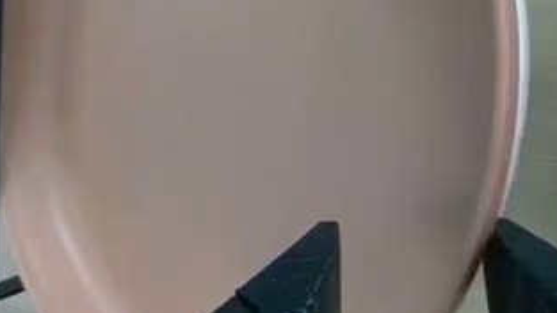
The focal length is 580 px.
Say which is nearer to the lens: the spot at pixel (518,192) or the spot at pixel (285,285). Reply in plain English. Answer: the spot at pixel (285,285)
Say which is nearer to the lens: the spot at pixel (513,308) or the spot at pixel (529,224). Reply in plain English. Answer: the spot at pixel (513,308)
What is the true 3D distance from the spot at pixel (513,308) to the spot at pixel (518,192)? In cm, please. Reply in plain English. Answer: I get 23.8 centimetres.
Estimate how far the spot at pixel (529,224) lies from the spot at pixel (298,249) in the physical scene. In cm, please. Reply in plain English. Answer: I'd say 25.1 centimetres.
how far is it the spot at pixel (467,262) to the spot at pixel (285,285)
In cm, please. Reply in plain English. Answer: Roughly 4.8 centimetres in a straight line.
